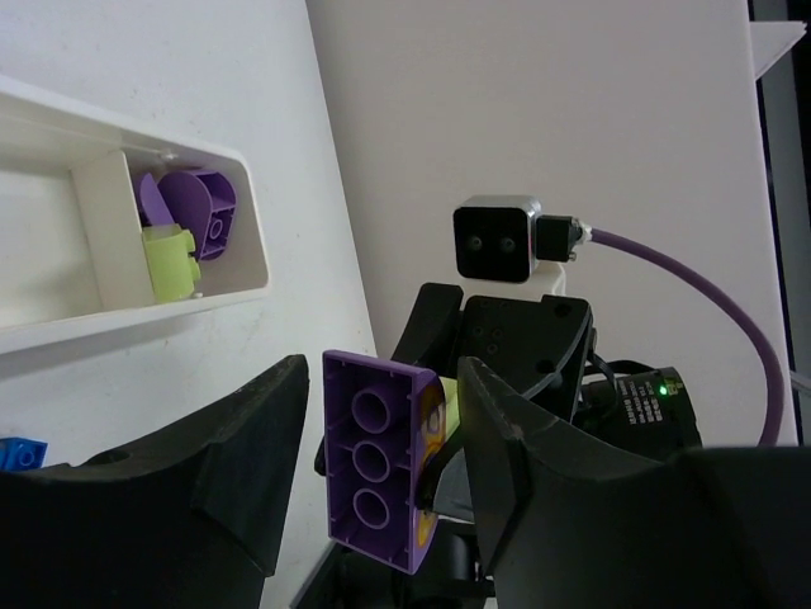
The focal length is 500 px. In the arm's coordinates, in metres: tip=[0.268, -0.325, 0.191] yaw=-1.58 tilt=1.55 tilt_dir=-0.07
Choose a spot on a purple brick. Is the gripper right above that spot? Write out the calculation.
Purple brick: at (374, 476)
Spot straight below the gripper: (359, 370)
Gap right in the picture ~ 0.012 m
Gap up in the picture ~ -0.029 m
Picture right, in the arm's axes = (cos(yaw), sin(yaw)) = (cos(-1.58), sin(-1.58)) = (-0.009, -1.000)
Picture up, in the arm's axes = (-sin(yaw), cos(yaw)) = (1.000, -0.009)
Move = gap right * picture right + gap up * picture up = 0.012 * (-0.009, -1.000) + (-0.029) * (1.000, -0.009) = (-0.029, -0.012) m
Goal = tip + move = (0.268, -0.325) + (-0.029, -0.012) = (0.239, -0.337) m
Distance to move = sqrt((-0.029)**2 + (-0.012)**2) = 0.031 m
Lined up (within 0.02 m)? 0.031 >= 0.02, so no
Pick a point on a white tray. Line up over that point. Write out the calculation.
White tray: at (141, 311)
Spot straight below the gripper: (359, 370)
Gap right in the picture ~ 0.011 m (measured parallel to the ground, though from here the point appears left of the landing spot)
Gap up in the picture ~ 0.057 m
Picture right, in the arm's axes = (cos(yaw), sin(yaw)) = (cos(-1.58), sin(-1.58)) = (-0.009, -1.000)
Picture up, in the arm's axes = (-sin(yaw), cos(yaw)) = (1.000, -0.009)
Move = gap right * picture right + gap up * picture up = 0.011 * (-0.009, -1.000) + 0.057 * (1.000, -0.009) = (0.057, -0.012) m
Goal = tip + move = (0.268, -0.325) + (0.057, -0.012) = (0.325, -0.337) m
Distance to move = sqrt(0.057**2 + (-0.012)**2) = 0.058 m
Lined up before the move (within 0.02 m)? 0.058 >= 0.02, so no
